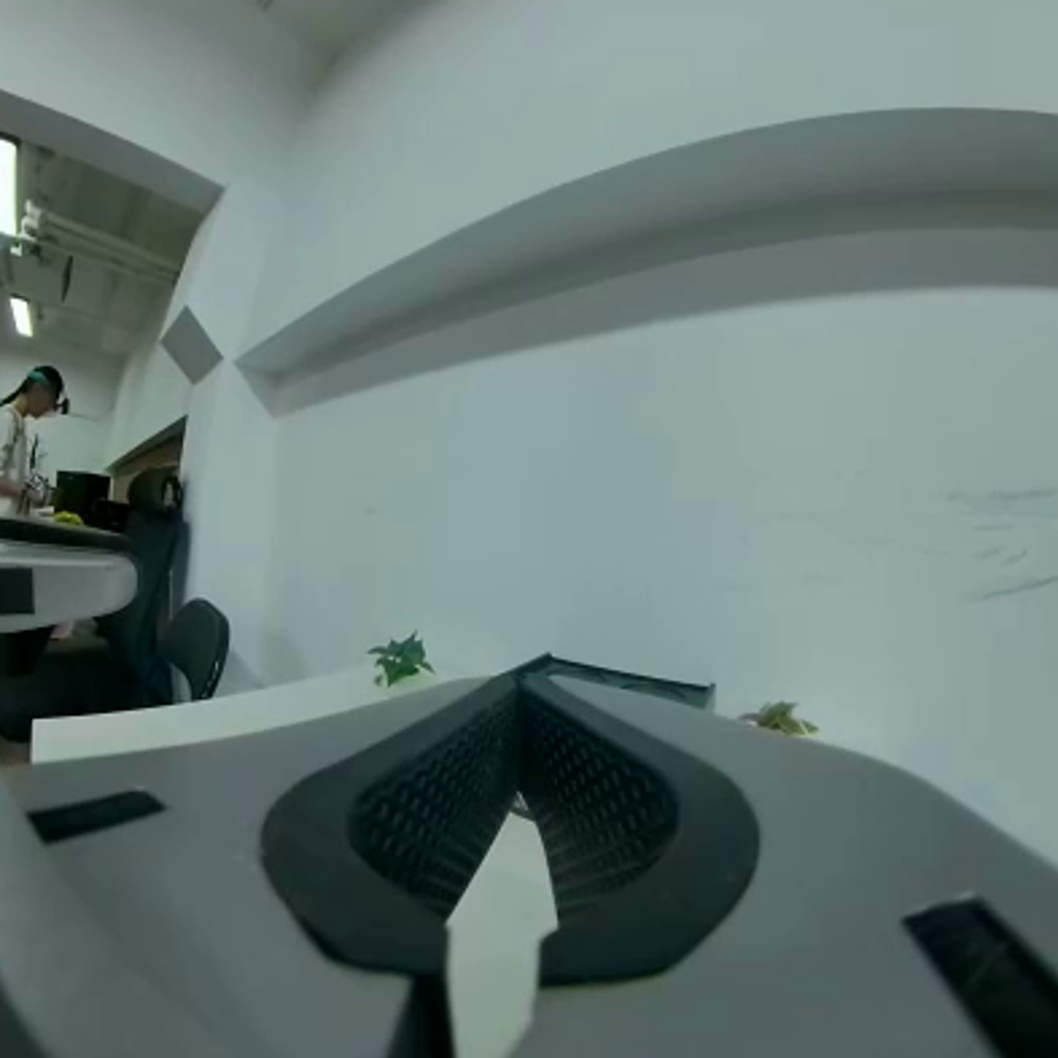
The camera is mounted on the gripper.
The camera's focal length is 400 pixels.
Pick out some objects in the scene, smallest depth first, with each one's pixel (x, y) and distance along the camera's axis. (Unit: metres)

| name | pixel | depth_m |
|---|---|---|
| green potted plant | [776, 717] | 0.344 |
| green potted plant | [402, 660] | 0.546 |

